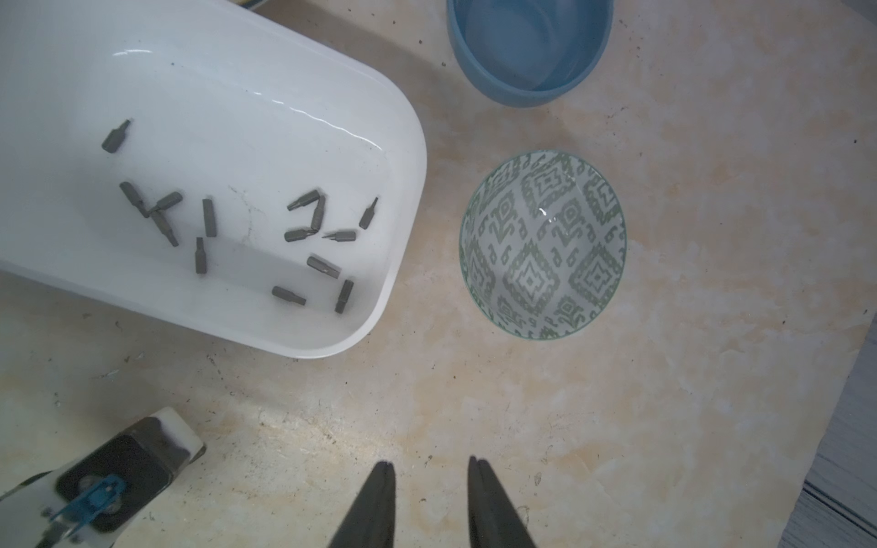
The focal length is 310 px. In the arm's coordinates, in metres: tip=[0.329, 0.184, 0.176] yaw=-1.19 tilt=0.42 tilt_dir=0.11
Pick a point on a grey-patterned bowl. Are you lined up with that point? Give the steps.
Grey-patterned bowl: pixel (543, 233)
Going straight down, the gripper lands at: (416, 340)
Offset right in the image ≈ 0.103 m
Offset up in the image ≈ 0.084 m
Image right, in the arm's axes = (cos(yaw), sin(yaw)) = (cos(-1.19), sin(-1.19)) = (0.372, -0.928)
Image up, in the arm's axes = (-sin(yaw), cos(yaw)) = (0.928, 0.372)
Move = offset right × image right + offset up × image up = 0.103 × (0.372, -0.928) + 0.084 × (0.928, 0.372) = (0.116, -0.064) m
Target = tip + move = (0.329, 0.184) + (0.116, -0.064) = (0.445, 0.120) m
Distance to move = √(0.116² + (-0.064)²) = 0.132 m
Lined up (within 0.02 m)? 0.132 ≥ 0.02, so no
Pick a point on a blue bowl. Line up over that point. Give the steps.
Blue bowl: pixel (528, 46)
Going straight down, the gripper lands at: (416, 340)
Offset right in the image ≈ 0.088 m
Offset up in the image ≈ 0.222 m
Image right, in the arm's axes = (cos(yaw), sin(yaw)) = (cos(-1.19), sin(-1.19)) = (0.372, -0.928)
Image up, in the arm's axes = (-sin(yaw), cos(yaw)) = (0.928, 0.372)
Move = offset right × image right + offset up × image up = 0.088 × (0.372, -0.928) + 0.222 × (0.928, 0.372) = (0.239, 0.001) m
Target = tip + move = (0.329, 0.184) + (0.239, 0.001) = (0.568, 0.185) m
Distance to move = √(0.239² + 0.001²) = 0.239 m
Already lined up (within 0.02 m)? 0.239 ≥ 0.02, so no
